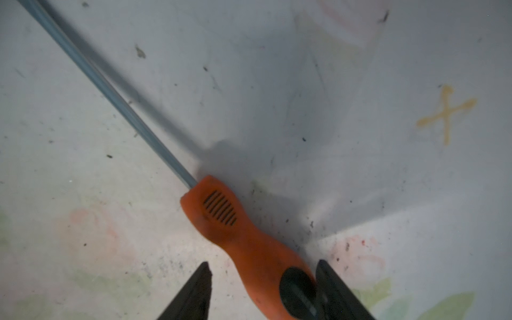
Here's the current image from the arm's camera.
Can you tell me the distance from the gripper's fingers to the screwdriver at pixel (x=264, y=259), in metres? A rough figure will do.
0.02 m in a straight line.

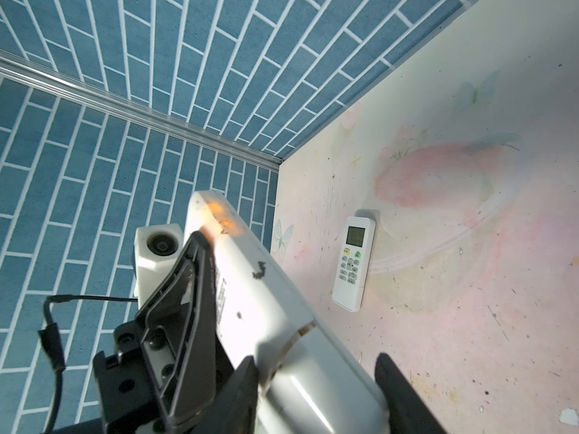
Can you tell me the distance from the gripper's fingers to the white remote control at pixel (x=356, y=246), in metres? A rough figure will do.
0.29 m in a straight line.

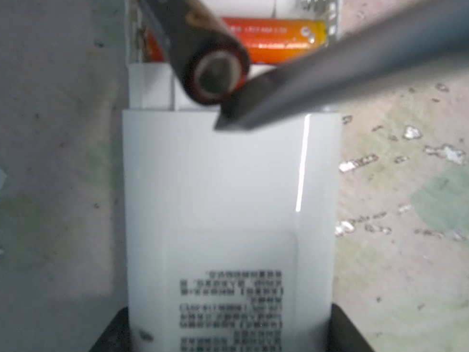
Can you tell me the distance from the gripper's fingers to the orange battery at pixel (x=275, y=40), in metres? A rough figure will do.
0.07 m in a straight line.

